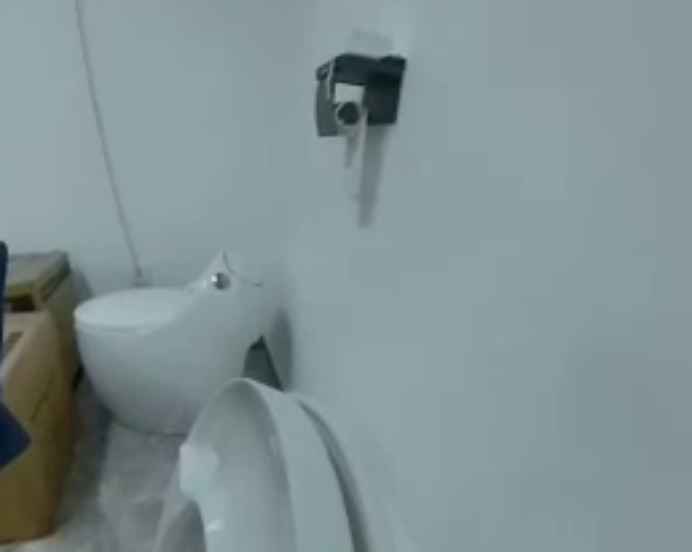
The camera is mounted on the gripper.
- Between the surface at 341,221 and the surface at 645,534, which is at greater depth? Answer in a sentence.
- It would be the surface at 341,221.
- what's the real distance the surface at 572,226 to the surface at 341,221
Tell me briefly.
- ~2.1ft
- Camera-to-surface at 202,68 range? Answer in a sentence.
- Its depth is about 5.2ft.
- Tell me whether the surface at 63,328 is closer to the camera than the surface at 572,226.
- no
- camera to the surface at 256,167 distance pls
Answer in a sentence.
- I'd estimate 5.7ft.
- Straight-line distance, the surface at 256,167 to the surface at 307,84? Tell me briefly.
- About 1.6ft, straight-line.
